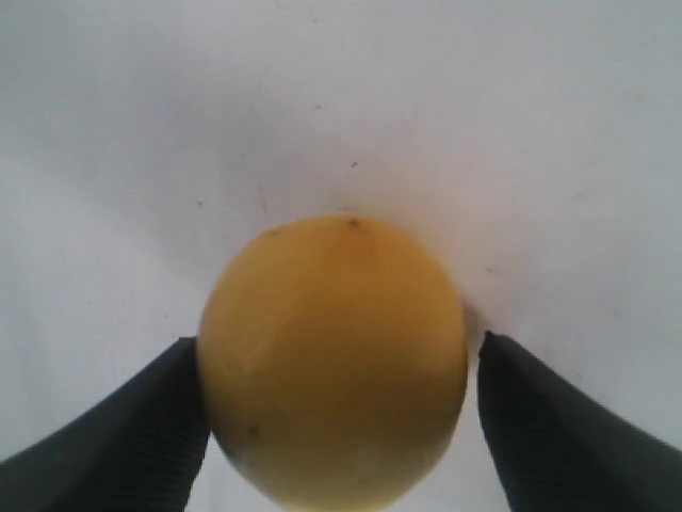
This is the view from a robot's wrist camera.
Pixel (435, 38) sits 10.3 centimetres from the camera.
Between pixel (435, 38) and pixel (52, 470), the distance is 9.5 centimetres.
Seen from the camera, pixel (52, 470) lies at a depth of 6.8 centimetres.
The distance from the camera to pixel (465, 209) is 11.5 centimetres.
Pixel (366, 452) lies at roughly 8.9 centimetres from the camera.
